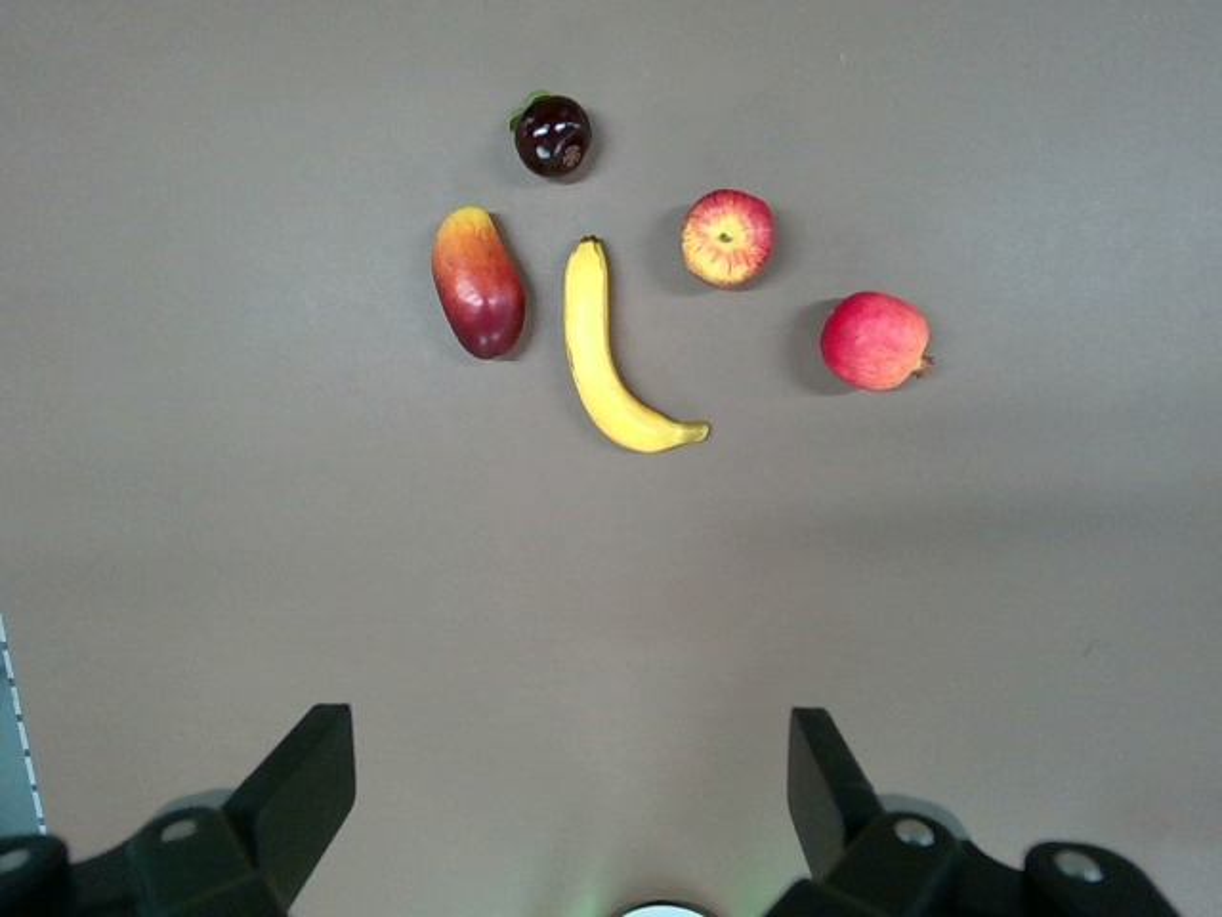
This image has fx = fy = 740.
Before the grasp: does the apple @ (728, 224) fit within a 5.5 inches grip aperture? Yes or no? yes
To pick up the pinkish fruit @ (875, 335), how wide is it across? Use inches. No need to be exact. 3 inches
